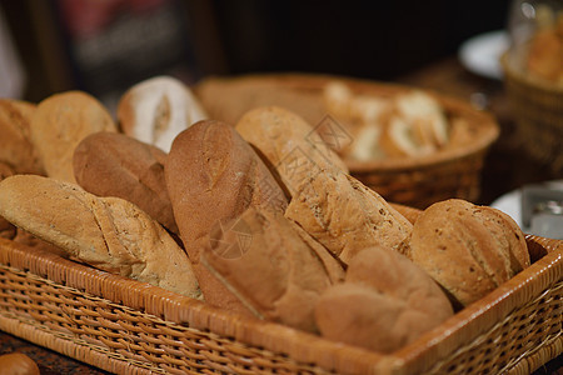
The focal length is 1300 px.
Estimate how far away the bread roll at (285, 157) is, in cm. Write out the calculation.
Endpoints: (236, 125), (348, 173)
Physical span ~ 10.7 cm
Apparent span = sqrt((348 - 236)**2 + (173 - 125)**2) = 122 px
Depth = focal length * physical span / apparent span = 1300 * 10.7 / 122 = 114.0 cm
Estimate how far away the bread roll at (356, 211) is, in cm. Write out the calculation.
Endpoints: (314, 178), (406, 254)
Physical span ~ 9.3 cm
Apparent span = sqrt((406 - 314)**2 + (254 - 178)**2) = 119 px
Depth = focal length * physical span / apparent span = 1300 * 9.3 / 119 = 101.6 cm
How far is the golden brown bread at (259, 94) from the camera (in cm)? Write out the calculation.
Endpoints: (198, 98), (321, 100)
Physical span ~ 14.3 cm
Apparent span = sqrt((321 - 198)**2 + (100 - 98)**2) = 123 px
Depth = focal length * physical span / apparent span = 1300 * 14.3 / 123 = 151.1 cm
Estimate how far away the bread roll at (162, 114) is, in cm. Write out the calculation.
Endpoints: (127, 135), (185, 85)
Physical span ~ 7.4 cm
Apparent span = sqrt((185 - 127)**2 + (135 - 85)**2) = 77 px
Depth = focal length * physical span / apparent span = 1300 * 7.4 / 77 = 124.9 cm
